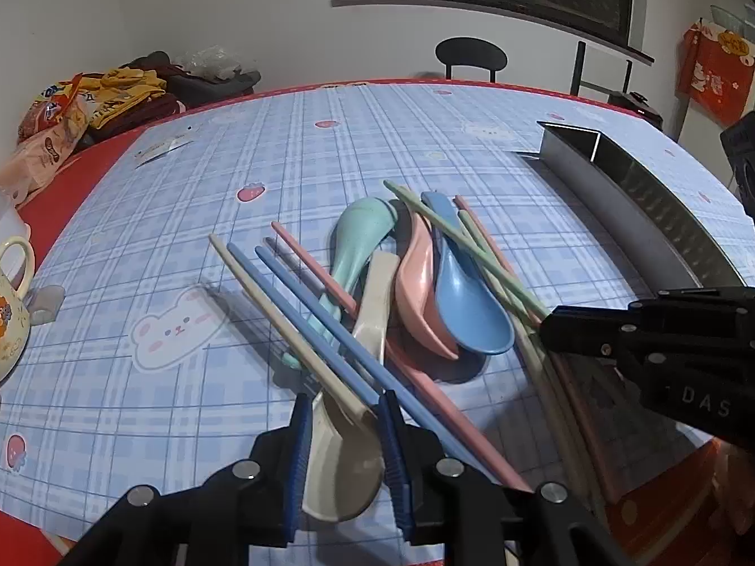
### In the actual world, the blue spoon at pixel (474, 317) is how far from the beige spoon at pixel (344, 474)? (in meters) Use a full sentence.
The distance from the blue spoon at pixel (474, 317) to the beige spoon at pixel (344, 474) is 0.095 m.

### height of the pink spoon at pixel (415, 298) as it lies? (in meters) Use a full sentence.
As it sits, the pink spoon at pixel (415, 298) is 0.021 m tall.

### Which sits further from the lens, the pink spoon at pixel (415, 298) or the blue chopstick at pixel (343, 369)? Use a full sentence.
Of the blue chopstick at pixel (343, 369) and the pink spoon at pixel (415, 298), the more distant from the viewpoint is the pink spoon.

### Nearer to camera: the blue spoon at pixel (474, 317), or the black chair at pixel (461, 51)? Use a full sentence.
When the blue spoon at pixel (474, 317) and the black chair at pixel (461, 51) are compared by distance to the camera, the closer is the blue spoon.

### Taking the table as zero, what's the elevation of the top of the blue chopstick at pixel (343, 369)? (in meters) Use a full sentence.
Measured up from the table, the highest point of the blue chopstick at pixel (343, 369) is at 0.026 m.

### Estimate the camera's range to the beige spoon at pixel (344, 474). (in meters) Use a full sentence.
Along the camera's viewing axis, the beige spoon at pixel (344, 474) is 0.117 m out.

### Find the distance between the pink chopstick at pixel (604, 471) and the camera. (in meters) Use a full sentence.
The scene depth at the pink chopstick at pixel (604, 471) is 0.114 m.

